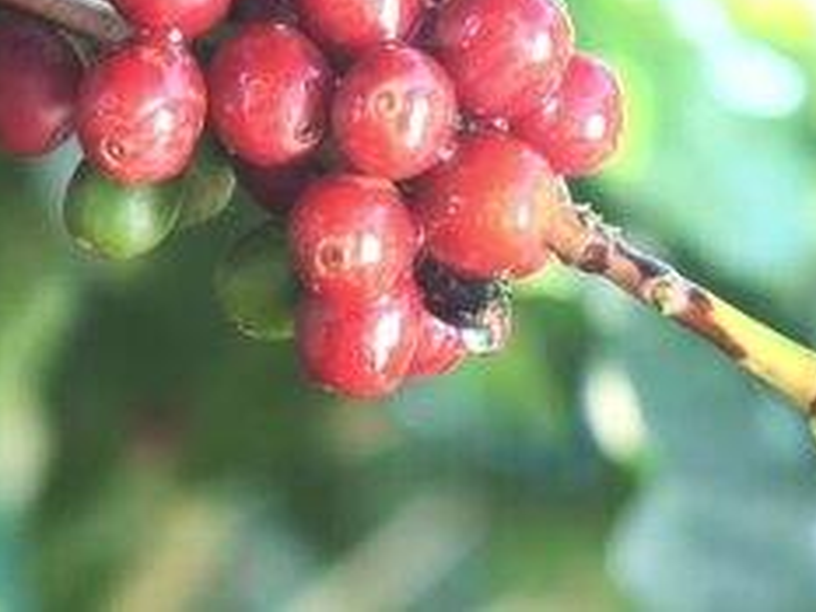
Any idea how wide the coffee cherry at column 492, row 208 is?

0.014 metres

